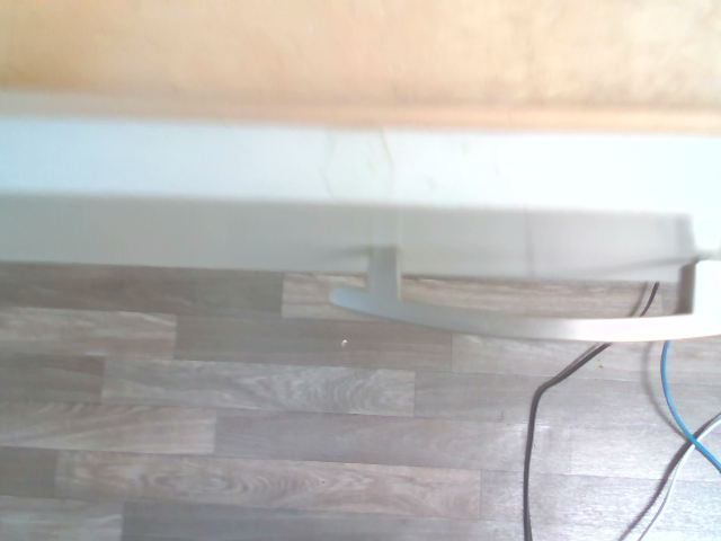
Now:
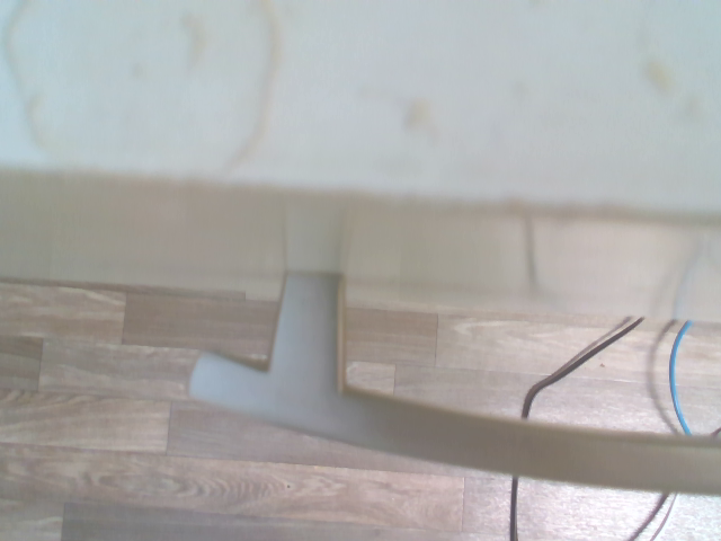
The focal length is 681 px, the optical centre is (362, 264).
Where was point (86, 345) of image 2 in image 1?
[142, 361]
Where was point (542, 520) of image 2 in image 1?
[552, 507]
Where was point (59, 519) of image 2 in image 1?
[119, 516]
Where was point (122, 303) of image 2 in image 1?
[174, 324]
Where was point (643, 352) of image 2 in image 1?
[638, 353]
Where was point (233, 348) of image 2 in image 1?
[271, 360]
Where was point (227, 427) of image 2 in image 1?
[267, 430]
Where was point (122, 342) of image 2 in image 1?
[174, 357]
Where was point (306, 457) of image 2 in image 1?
[339, 455]
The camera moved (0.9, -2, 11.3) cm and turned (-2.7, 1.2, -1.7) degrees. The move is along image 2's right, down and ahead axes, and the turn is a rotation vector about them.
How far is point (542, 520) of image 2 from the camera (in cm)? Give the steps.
Same point in image 1: (552, 507)
Lens distortion: small
With the camera's turn undone = (552, 507) rotated by (2.7, -1.2, 1.7) degrees = (527, 475)
Shift in y = 475 - 520 = -45 px
Pixels from centre = 475 - 264 = 211 px
Depth = (focal length * move down - pixels from centre * move ahead) / shift = (681 * (-2) - 211 * 11.3) / (-45) = (-1362 - 2384.3) / (-45) = -3746.3 / (-45) = 83.3 cm
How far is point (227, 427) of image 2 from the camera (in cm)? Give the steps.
Same point in image 1: (267, 430)
Lens distortion: small
With the camera's turn undone = (267, 430) rotated by (2.7, -1.2, 1.7) degrees = (249, 394)
Shift in y = 394 - 427 = -33 px
Pixels from centre = 394 - 264 = 130 px
Depth = (focal length * move down - pixels from centre * move ahead) / shift = (681 * (-2) - 130 * 11.3) / (-33) = (-1362 - 1469) / (-33) = -2831 / (-33) = 85.8 cm
